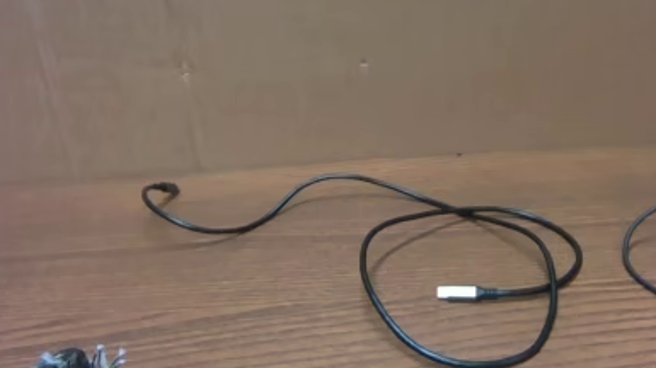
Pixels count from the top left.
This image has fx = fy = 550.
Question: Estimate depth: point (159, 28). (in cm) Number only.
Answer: 59.3

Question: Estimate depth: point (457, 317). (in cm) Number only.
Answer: 37.9

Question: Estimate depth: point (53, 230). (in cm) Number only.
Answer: 55.8

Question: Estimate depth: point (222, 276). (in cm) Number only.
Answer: 45.7

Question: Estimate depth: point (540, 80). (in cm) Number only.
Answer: 59.0

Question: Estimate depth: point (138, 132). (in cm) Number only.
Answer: 64.3

